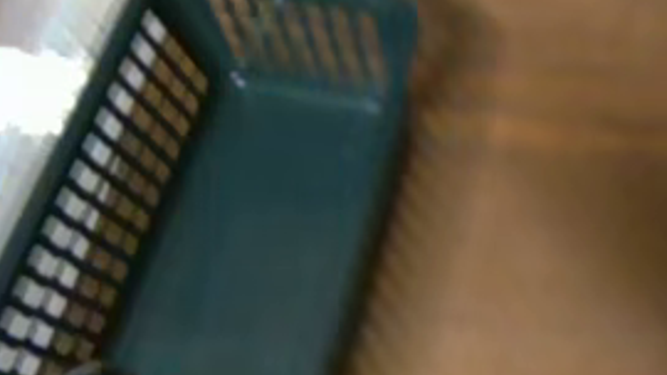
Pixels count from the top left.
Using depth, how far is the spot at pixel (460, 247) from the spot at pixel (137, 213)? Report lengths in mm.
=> 153 millimeters.
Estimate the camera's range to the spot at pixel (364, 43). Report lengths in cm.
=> 36.9 centimeters.
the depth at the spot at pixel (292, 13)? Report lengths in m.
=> 0.369 meters.
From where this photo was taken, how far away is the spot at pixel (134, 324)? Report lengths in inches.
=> 15.5 inches.
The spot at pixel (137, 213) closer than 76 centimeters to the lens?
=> Yes.
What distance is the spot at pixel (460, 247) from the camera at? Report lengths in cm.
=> 37.7 centimeters.
